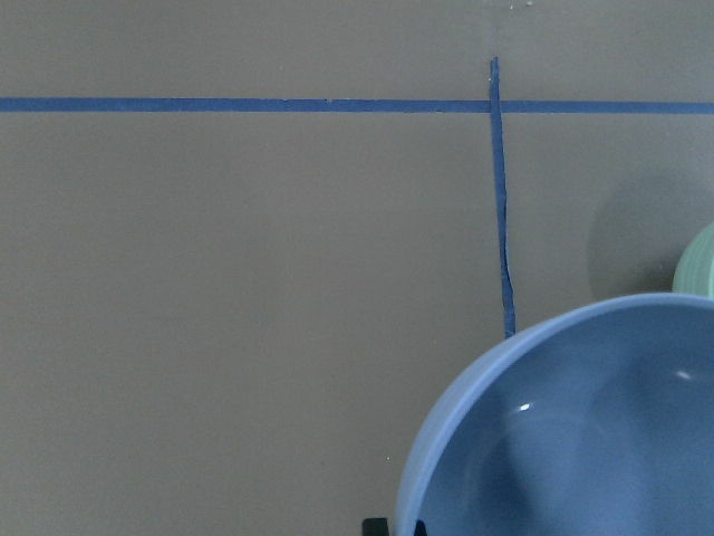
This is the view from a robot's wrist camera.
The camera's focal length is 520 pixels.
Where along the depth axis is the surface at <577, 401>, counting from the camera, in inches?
7.7 inches

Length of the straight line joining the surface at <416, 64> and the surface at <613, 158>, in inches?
7.1 inches

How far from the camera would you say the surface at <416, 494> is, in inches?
6.2 inches

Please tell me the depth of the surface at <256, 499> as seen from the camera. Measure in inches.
14.3 inches

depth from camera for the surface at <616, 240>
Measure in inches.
16.7 inches

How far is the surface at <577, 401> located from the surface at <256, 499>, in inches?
10.0 inches

